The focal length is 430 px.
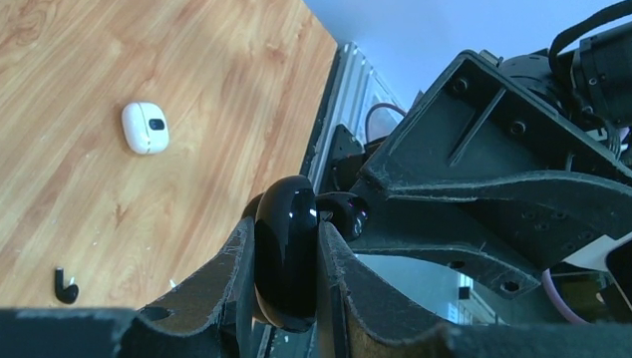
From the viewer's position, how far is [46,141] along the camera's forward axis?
0.367 m

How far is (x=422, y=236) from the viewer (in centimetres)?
19.4

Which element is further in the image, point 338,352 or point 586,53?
point 586,53

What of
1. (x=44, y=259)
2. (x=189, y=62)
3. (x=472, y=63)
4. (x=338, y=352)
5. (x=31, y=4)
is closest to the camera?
(x=338, y=352)

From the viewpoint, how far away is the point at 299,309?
5.34 inches

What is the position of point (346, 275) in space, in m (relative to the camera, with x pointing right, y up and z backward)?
(0.007, -0.022, -0.101)

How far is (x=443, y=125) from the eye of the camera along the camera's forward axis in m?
0.175

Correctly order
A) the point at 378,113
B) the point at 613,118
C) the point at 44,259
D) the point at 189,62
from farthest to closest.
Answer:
the point at 378,113
the point at 189,62
the point at 44,259
the point at 613,118

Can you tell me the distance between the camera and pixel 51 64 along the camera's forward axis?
0.386 meters

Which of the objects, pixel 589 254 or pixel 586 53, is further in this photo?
pixel 586 53

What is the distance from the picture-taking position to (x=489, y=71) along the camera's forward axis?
0.602 feet

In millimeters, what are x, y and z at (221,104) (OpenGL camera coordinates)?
(-121, 95, -545)

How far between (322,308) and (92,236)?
13.09 inches

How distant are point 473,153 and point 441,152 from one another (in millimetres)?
16

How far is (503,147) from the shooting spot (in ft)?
0.603

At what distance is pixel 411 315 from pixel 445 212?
5.54 inches

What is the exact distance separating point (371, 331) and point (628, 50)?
24.2 centimetres

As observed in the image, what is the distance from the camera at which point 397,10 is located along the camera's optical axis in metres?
0.788

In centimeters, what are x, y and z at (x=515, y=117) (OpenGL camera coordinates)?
(8.3, 2.6, -18.5)

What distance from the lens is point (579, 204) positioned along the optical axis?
177mm

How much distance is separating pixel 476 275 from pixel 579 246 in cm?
4.7

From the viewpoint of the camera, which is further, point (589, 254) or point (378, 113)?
point (378, 113)

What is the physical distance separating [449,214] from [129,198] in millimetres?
324
